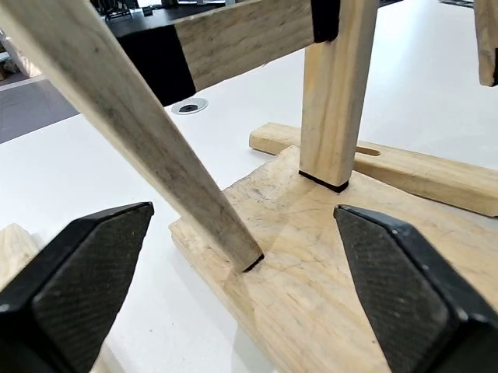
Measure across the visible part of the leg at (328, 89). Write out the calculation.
True size ≈ 3.8 cm
Endpoints: (304, 86), (363, 95)
Apparent size = √((363 - 304)² + (95 - 86)²) = 60 px
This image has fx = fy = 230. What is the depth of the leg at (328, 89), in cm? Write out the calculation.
Depth = focal length × true size / apparent size = 230 × 3.8 / 60 = 14.6 cm
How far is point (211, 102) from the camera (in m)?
0.41
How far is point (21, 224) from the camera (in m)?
0.23
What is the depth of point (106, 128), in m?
0.07
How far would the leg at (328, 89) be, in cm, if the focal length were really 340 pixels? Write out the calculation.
Depth = focal length × true size / apparent size = 340 × 3.8 / 60 = 21.5 cm
